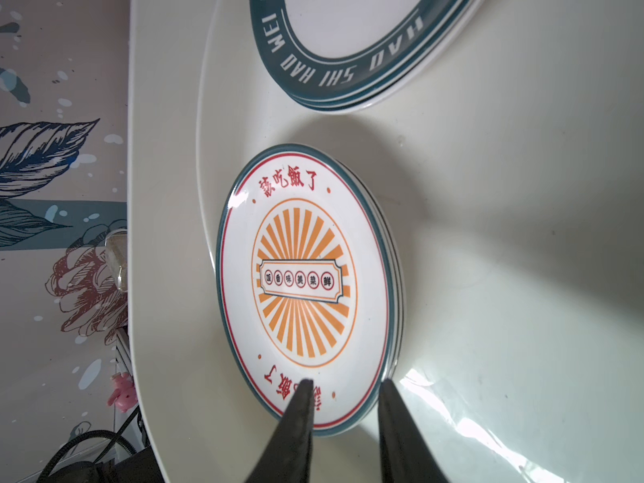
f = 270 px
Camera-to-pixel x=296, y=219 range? 0.198 m
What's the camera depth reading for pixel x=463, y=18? 0.108 m
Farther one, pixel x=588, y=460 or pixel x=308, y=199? pixel x=308, y=199
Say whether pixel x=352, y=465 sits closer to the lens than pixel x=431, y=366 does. nope
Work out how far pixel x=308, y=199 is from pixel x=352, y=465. 0.178 m
